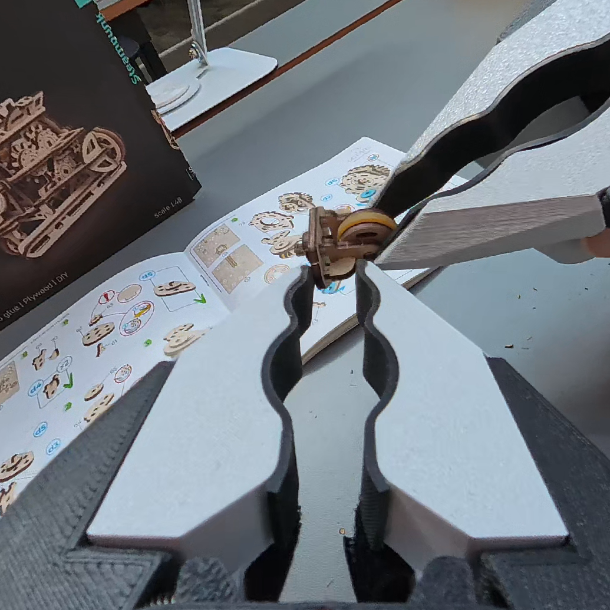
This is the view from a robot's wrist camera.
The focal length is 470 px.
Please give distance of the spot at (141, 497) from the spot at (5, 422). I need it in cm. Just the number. 23.5
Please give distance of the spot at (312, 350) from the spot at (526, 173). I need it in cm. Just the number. 12.6
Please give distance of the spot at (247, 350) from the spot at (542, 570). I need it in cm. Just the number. 6.3
